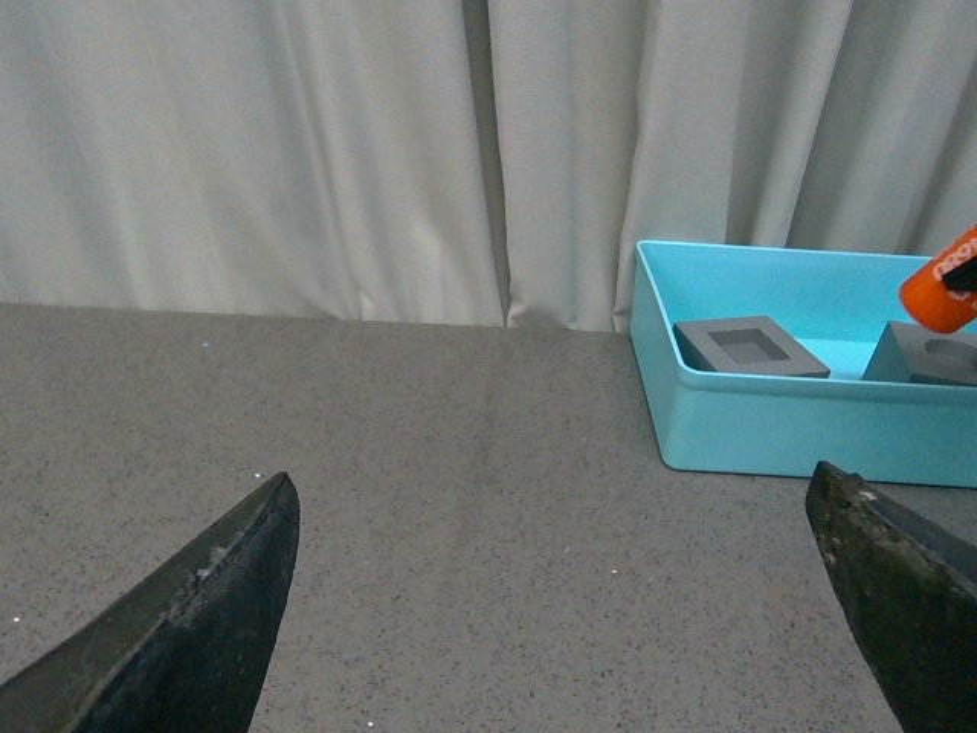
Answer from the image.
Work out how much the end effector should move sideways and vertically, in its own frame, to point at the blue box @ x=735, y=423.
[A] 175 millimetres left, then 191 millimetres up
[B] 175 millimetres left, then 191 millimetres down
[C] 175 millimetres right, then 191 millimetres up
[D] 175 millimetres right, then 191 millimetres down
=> [D]
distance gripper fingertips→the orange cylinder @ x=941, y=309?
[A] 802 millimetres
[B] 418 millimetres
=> [B]
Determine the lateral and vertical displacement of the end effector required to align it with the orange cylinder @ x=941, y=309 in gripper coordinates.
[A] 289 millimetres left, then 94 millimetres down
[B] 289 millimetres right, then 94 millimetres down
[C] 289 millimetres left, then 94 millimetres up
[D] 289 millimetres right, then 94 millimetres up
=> [B]
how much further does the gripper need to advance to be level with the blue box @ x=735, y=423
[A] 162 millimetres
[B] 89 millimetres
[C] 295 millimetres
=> [C]
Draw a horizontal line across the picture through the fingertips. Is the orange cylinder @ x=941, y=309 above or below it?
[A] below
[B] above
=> [B]
